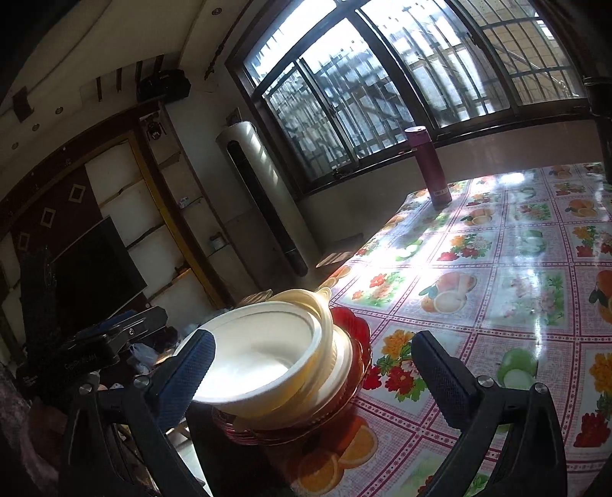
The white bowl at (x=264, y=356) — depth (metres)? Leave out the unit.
0.249

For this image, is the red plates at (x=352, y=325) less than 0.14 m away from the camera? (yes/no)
No

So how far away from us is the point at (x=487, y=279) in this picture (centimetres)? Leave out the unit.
24.9

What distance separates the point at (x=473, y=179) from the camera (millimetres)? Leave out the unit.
585

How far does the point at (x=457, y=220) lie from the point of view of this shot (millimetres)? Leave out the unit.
438

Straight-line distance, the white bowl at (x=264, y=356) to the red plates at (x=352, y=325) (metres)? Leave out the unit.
0.105

